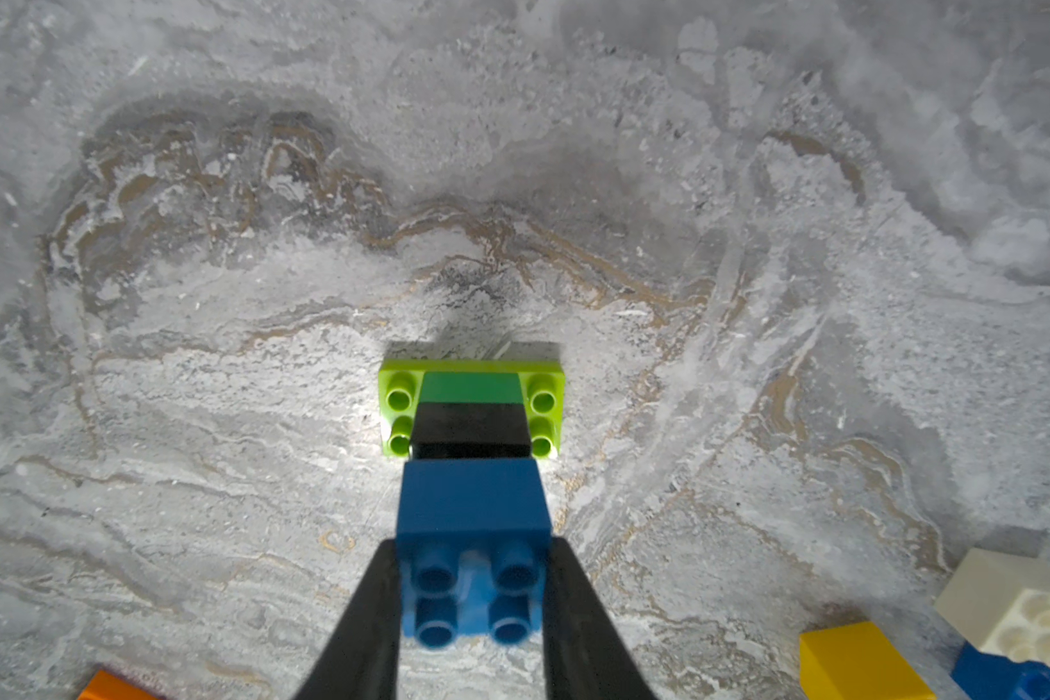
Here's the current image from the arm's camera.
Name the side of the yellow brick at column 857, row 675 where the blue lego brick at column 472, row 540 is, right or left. Left
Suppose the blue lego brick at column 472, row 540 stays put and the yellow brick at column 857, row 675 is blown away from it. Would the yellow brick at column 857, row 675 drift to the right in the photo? Yes
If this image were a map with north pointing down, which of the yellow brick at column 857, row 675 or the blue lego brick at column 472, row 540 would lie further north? The yellow brick
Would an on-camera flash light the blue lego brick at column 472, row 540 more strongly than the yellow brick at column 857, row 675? Yes
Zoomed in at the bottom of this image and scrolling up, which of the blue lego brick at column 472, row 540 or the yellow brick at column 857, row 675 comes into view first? The yellow brick
